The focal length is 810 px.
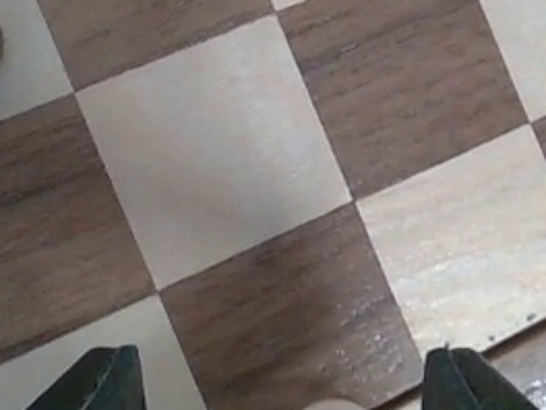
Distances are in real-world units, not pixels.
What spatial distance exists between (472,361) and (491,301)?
3.8 cm

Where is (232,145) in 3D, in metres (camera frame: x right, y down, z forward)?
(-0.006, -0.008, 0.114)

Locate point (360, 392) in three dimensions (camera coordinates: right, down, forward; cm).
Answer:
(1.3, 2.7, 12.0)

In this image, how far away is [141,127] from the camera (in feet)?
0.37

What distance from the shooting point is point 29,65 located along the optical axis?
10.8cm

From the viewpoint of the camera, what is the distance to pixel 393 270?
0.12 meters

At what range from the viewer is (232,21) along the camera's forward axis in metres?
0.11

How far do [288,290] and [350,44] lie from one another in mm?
37

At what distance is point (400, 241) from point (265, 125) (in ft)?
0.09

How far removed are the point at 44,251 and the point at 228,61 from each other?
3.6cm

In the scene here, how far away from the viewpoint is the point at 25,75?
108 mm

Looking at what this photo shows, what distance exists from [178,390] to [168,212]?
0.02 m

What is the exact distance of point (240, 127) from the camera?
4.51 inches

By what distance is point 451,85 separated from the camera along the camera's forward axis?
0.12 metres

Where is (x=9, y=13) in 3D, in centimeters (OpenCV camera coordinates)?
(-3.6, -2.6, 10.8)

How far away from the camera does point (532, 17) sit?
0.404 feet

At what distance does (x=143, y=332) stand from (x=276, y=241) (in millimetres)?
22

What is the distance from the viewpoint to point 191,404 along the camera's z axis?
115mm
